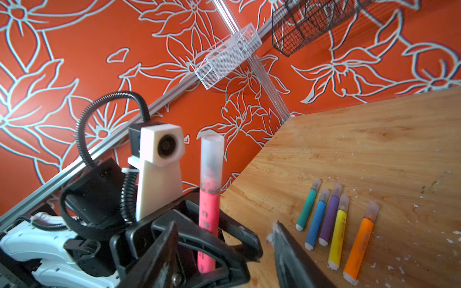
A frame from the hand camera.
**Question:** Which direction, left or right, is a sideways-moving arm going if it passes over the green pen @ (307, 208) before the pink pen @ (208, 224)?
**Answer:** Left

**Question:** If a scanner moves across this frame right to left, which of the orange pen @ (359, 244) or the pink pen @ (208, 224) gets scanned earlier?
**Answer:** The orange pen

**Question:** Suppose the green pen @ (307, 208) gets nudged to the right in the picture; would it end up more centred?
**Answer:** No

